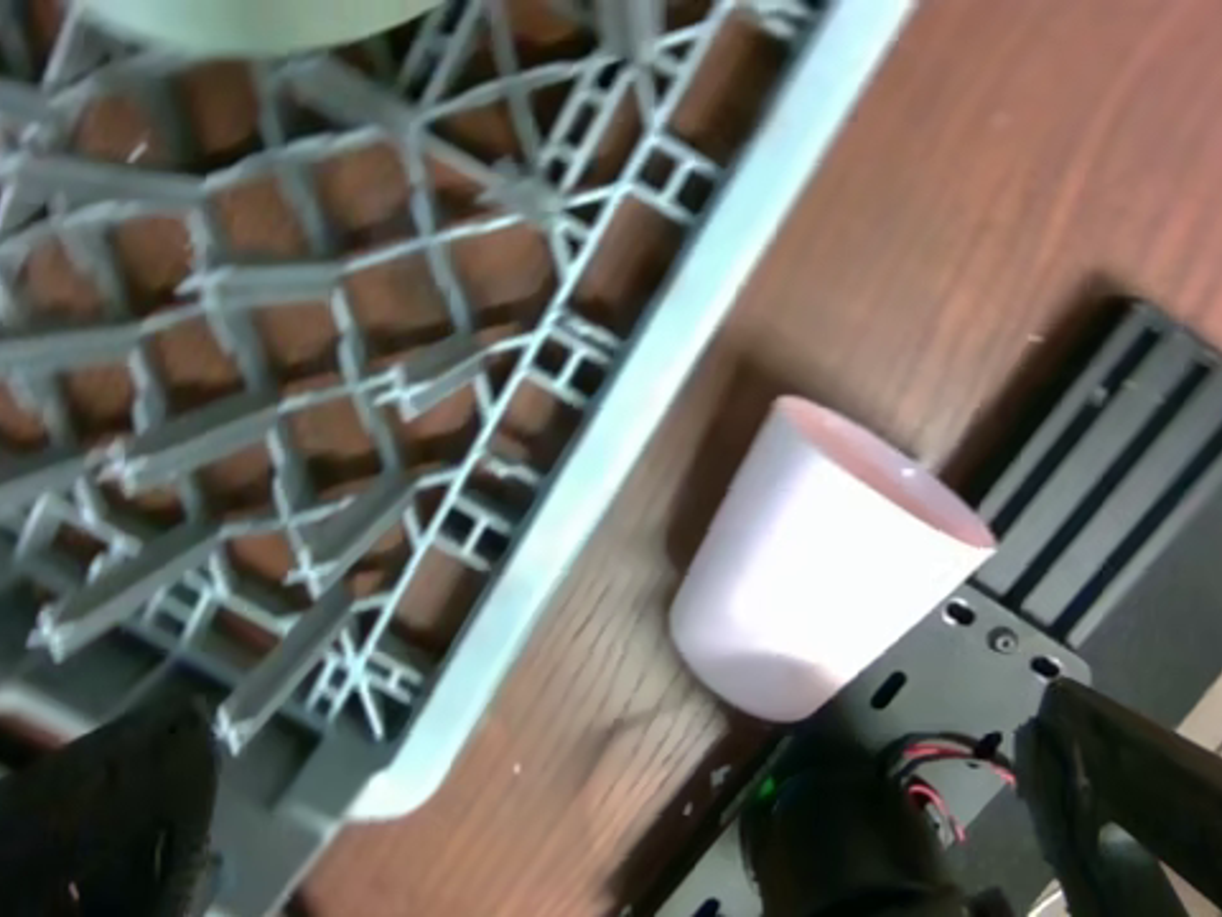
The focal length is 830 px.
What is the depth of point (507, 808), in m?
0.327
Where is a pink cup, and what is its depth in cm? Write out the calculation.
Location: (843, 546)
Opposite edges: (718, 515), (902, 634)
Apparent size = √((902 - 718)² + (634 - 515)²) = 219 px
Real size ≈ 6.2 cm
Depth = focal length × real size / apparent size = 830 × 6.2 / 219 = 23.5 cm
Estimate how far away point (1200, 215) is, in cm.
26.3
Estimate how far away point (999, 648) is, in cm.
27.0
